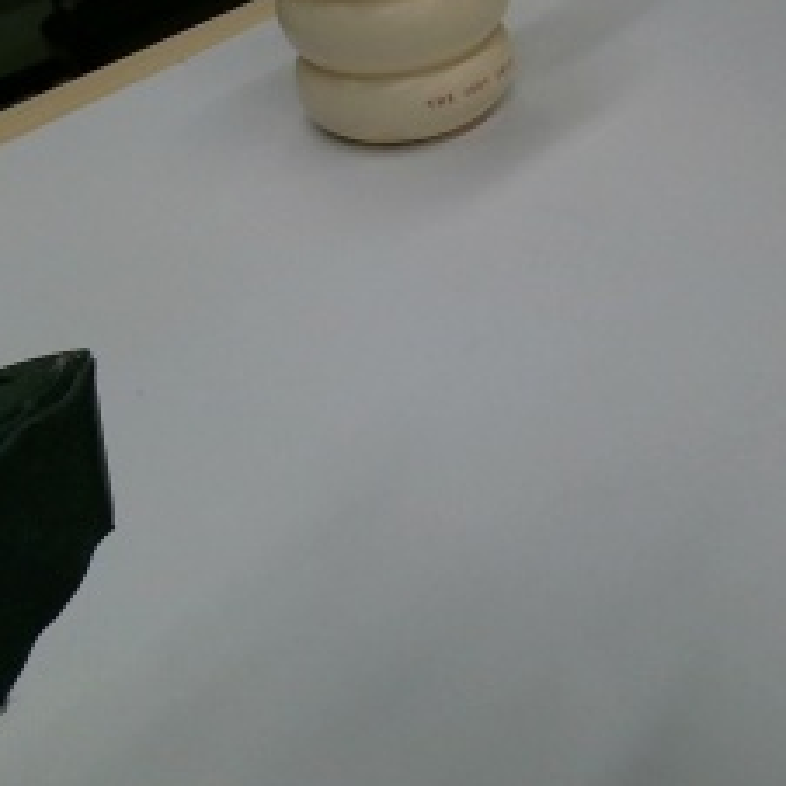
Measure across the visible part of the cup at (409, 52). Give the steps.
True span ~ 9.2 cm
Endpoints: (297, 52), (509, 52)
Span in pixels = 509 - 297 = 212 px
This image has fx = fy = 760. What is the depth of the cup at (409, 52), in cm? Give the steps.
Distance from the camera = focal length * true span / span in pixels = 760 * 9.2 / 212 = 33.0 cm
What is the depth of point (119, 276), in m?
0.29
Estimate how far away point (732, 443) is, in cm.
20.6
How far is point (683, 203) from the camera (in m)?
0.28
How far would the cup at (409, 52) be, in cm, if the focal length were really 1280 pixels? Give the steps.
Distance from the camera = focal length * true span / span in pixels = 1280 * 9.2 / 212 = 55.5 cm
